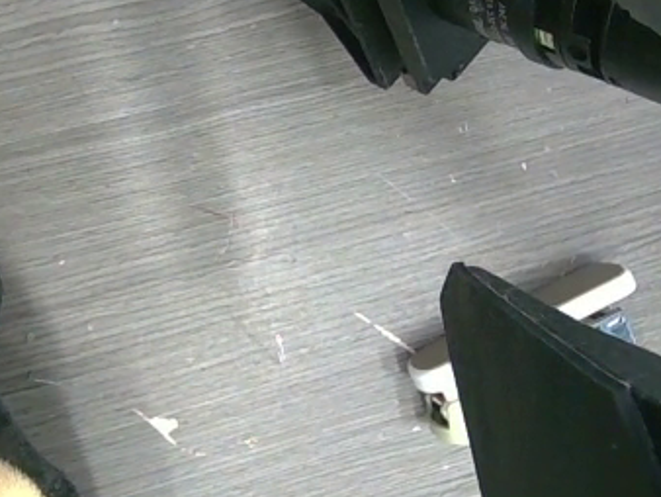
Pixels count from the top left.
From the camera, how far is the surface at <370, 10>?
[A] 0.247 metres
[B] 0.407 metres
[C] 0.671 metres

[A]

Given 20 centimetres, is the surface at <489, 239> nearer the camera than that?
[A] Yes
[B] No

[B]

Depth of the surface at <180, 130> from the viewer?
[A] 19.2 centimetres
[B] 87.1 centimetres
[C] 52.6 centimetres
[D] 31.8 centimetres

[D]

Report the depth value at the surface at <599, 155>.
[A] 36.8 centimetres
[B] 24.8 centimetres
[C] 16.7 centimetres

[A]

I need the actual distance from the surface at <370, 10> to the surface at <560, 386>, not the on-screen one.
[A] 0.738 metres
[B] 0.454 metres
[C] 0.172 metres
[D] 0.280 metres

[C]

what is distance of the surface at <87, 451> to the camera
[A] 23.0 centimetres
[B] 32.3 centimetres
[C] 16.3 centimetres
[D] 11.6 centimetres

[B]

